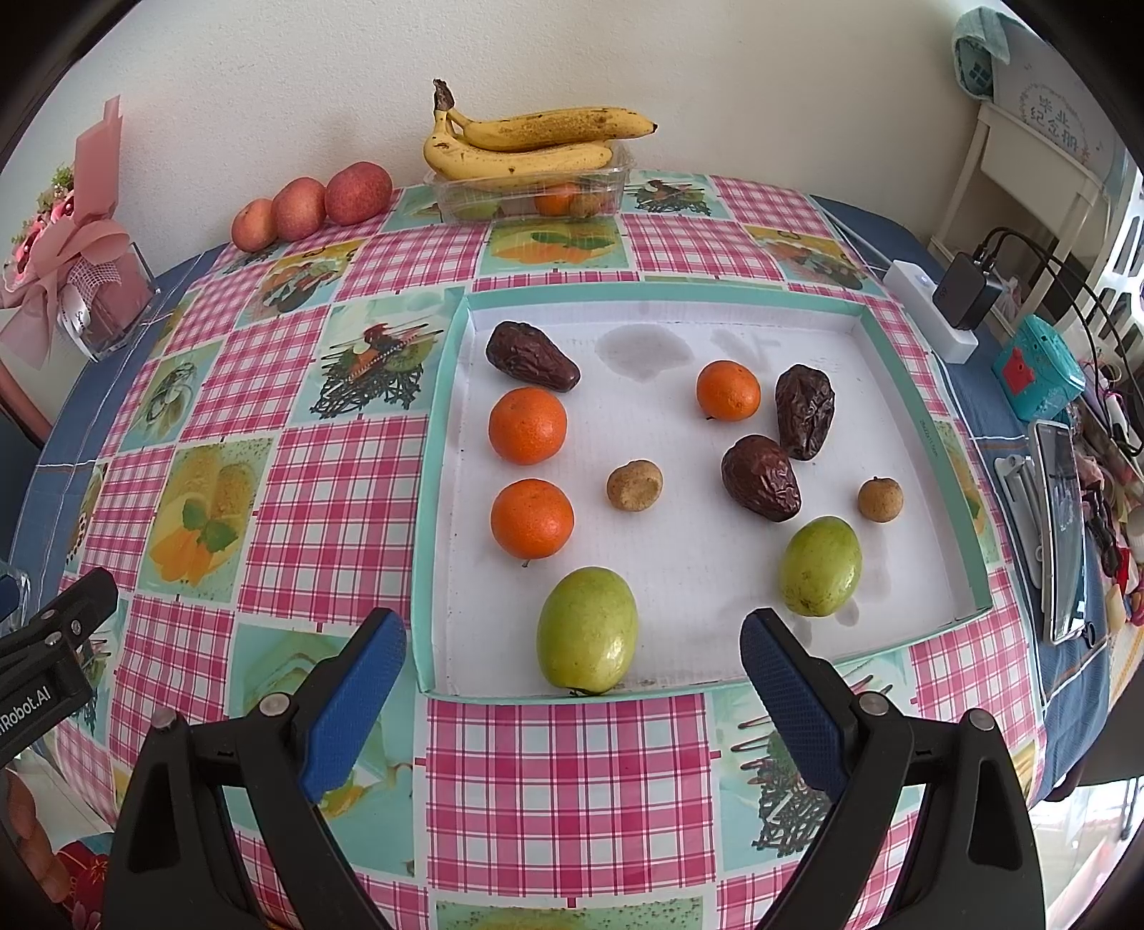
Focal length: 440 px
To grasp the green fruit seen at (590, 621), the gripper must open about 3.8 centimetres.
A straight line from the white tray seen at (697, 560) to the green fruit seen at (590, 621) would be 7.1 centimetres long.
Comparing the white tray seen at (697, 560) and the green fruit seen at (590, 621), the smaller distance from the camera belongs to the green fruit.
